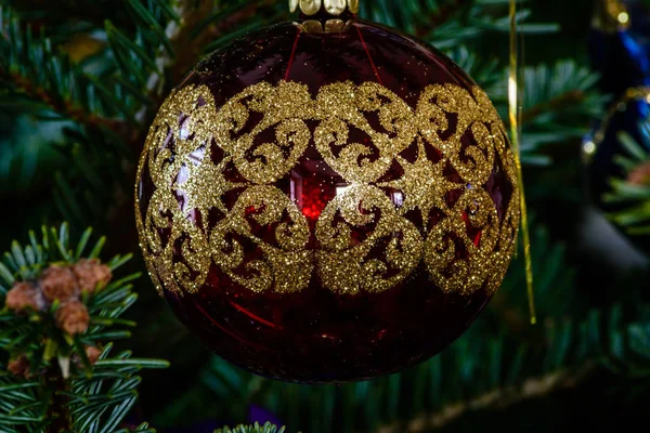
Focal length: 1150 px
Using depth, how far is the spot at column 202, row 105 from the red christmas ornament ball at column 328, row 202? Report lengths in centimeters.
~3.7 cm
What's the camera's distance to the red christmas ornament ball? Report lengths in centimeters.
~23.3 cm
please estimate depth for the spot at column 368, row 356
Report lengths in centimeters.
~24.7 cm
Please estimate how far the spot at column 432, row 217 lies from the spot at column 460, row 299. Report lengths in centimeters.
~2.1 cm
